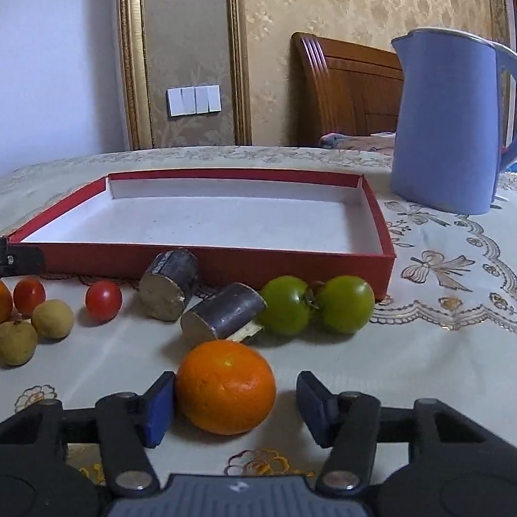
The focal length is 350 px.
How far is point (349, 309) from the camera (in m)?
0.185
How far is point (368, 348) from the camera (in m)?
0.189
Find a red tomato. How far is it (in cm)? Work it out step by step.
Pixel: (104, 295)
Endpoints: (103, 280), (103, 322)
Apparent span = 322 − 280 = 42 px
Actual span ≈ 2.8 cm
Depth = focal length × actual span ÷ apparent span = 350 × 2.8 ÷ 42 = 23.3 cm
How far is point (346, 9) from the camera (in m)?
1.081
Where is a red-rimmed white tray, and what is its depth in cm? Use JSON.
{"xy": [253, 227], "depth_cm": 32.8}
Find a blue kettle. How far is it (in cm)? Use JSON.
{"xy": [451, 158], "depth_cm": 34.2}
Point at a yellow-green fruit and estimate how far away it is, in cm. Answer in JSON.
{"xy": [51, 316], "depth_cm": 19.9}
